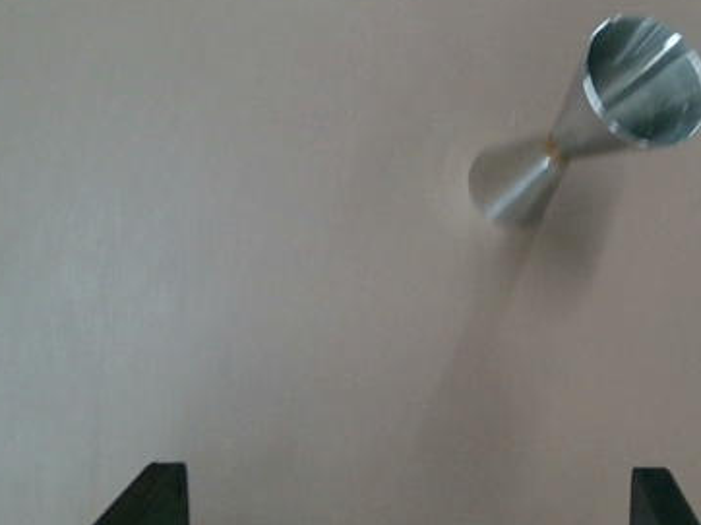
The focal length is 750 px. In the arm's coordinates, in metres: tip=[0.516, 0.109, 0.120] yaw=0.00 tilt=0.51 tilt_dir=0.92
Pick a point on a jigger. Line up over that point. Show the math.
Jigger: at (636, 95)
Where the gripper would land: (323, 465)
Error right in the image ≈ 0.094 m
Error up in the image ≈ 0.125 m
Image right, in the arm's axes = (cos(yaw), sin(yaw)) = (cos(0.00), sin(0.00)) = (1.000, 0.000)
Image up, in the arm's axes = (-sin(yaw), cos(yaw)) = (0.000, 1.000)
Move = error right × image right + error up × image up = 0.094 × (1.000, 0.000) + 0.125 × (0.000, 1.000) = (0.094, 0.125) m
New position = tip + move = (0.516, 0.109) + (0.094, 0.125) = (0.610, 0.234) m
Length of the move = √(0.094² + 0.125²) = 0.156 m
Lined up before moving (within 0.02 m)? 0.156 ≥ 0.02, so no
